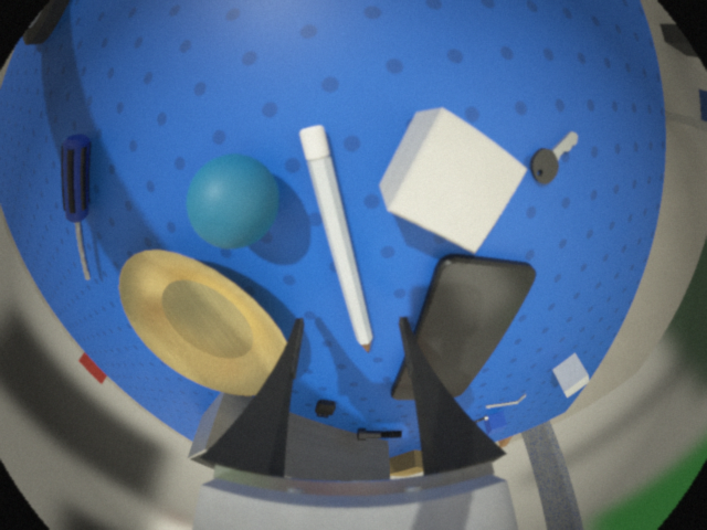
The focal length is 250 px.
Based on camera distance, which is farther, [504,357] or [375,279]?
[504,357]

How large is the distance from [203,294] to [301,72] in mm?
138

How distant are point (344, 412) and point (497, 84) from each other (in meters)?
0.28

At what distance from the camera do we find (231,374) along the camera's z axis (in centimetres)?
17.7

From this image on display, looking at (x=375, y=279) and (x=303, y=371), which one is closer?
(x=375, y=279)

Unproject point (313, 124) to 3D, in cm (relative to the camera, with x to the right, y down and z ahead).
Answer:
(-1.7, -6.1, 9.5)

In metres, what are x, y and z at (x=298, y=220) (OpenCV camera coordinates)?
(-0.027, -0.022, 0.119)

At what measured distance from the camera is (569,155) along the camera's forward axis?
9.2cm

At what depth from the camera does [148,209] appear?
4.48 inches

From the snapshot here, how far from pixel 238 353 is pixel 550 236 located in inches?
9.16

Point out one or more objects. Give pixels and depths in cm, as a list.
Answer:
- plug (325, 407): 20.5 cm
- bolt (377, 434): 24.0 cm
- plate (199, 321): 15.5 cm
- pencil (336, 229): 11.1 cm
- key (550, 159): 9.3 cm
- cube (450, 178): 7.1 cm

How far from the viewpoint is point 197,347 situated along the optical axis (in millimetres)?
172

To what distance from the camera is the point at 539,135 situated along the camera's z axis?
9.0 centimetres

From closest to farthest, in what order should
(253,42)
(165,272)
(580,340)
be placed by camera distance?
(253,42), (165,272), (580,340)

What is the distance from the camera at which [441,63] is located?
78 mm

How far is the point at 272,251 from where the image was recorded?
12.9cm

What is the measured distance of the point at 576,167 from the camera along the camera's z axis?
0.313ft

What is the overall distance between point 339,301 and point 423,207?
8.6cm
